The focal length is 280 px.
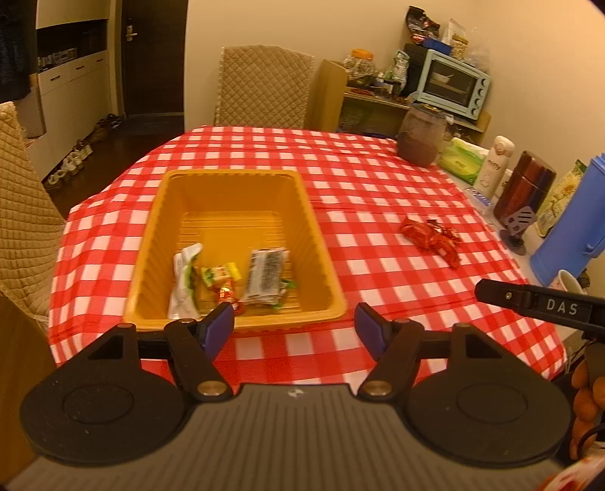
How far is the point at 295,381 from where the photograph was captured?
26.7 cm

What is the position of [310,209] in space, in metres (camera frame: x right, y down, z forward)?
(0.022, -0.040, 0.381)

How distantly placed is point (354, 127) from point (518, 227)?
1.247 meters

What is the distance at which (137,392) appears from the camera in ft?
0.171

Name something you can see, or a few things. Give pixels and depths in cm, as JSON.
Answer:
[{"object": "white-and-green packet", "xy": [184, 280], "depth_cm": 30.9}, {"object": "yellow bin", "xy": [230, 196], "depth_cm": 44.0}]

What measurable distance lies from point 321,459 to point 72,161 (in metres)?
2.579

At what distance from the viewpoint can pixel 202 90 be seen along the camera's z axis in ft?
4.355

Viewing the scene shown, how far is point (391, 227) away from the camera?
48.4 centimetres

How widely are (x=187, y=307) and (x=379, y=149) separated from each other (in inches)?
26.46

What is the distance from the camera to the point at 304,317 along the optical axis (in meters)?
0.253

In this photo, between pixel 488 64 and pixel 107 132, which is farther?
pixel 107 132

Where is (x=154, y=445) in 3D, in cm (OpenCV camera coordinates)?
(-2.7, 4.0, 3.8)

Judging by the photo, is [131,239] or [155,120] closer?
[131,239]

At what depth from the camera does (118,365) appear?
6.1 centimetres

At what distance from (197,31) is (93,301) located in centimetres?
142.9

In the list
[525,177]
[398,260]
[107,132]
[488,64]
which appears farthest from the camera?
[107,132]

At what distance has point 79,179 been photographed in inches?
67.39

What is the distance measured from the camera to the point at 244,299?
1.024ft
